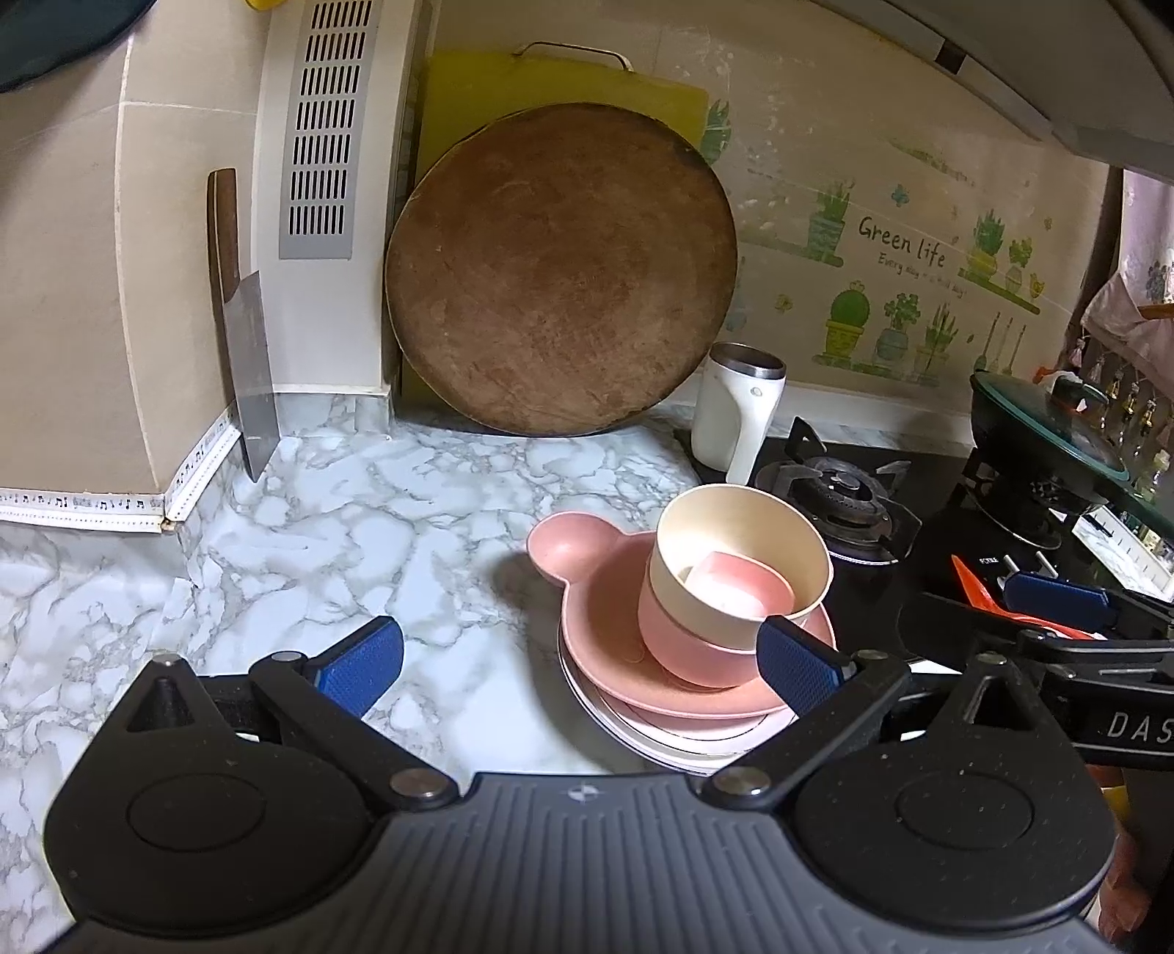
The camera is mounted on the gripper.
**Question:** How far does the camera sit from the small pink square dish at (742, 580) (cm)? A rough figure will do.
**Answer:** I'd say 35 centimetres.

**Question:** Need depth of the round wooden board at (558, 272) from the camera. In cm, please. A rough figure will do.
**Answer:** It's about 53 centimetres away.

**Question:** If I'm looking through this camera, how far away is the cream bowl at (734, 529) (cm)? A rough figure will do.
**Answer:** Estimated at 37 centimetres.

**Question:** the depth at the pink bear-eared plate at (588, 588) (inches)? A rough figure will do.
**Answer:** Looks like 15 inches.

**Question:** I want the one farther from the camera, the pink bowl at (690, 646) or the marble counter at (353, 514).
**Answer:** That's the marble counter.

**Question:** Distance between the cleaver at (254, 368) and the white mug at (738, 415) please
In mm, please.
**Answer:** Around 496 millimetres, point to point.

